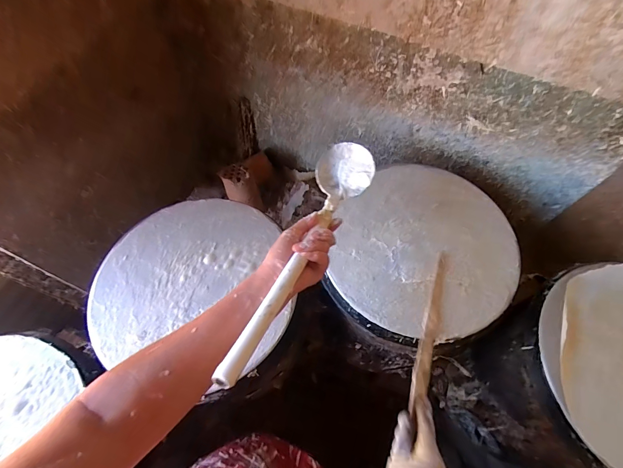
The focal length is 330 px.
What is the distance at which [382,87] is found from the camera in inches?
30.25

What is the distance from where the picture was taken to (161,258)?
63.4 cm

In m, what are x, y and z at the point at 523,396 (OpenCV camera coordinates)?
(0.399, 0.306, 0.615)

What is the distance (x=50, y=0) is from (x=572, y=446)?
1272 millimetres

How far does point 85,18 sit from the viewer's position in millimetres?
753

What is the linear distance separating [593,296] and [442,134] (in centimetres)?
45.1

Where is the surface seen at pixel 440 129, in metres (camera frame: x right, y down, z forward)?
(0.311, -0.251, 0.786)

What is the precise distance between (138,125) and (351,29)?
2.271ft

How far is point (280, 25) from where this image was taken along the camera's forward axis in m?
0.78

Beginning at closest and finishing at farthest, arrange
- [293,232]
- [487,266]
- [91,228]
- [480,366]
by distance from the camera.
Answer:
[293,232] → [487,266] → [480,366] → [91,228]

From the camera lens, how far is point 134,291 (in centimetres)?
60.6

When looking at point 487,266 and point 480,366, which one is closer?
point 487,266

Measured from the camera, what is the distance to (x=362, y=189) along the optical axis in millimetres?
538

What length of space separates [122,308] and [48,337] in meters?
0.18

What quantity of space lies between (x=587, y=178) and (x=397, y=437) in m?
0.68

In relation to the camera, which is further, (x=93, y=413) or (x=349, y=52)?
(x=349, y=52)

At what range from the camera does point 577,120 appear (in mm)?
629

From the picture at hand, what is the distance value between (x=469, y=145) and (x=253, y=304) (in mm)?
673

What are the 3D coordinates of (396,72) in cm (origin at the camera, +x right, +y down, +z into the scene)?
(18.8, -35.8, 72.3)

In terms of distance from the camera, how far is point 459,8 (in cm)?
57.4

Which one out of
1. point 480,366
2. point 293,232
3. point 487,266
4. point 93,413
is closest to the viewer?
point 93,413

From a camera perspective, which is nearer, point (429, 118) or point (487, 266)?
point (487, 266)

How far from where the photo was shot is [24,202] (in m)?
0.78
